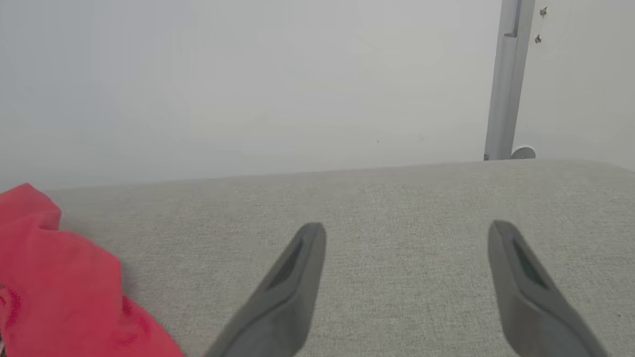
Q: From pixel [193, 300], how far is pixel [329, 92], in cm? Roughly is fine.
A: 34
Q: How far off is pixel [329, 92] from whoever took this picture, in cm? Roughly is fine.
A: 55
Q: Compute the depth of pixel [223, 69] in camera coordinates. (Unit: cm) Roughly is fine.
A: 54
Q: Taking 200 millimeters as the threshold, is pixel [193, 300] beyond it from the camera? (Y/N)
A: Y.
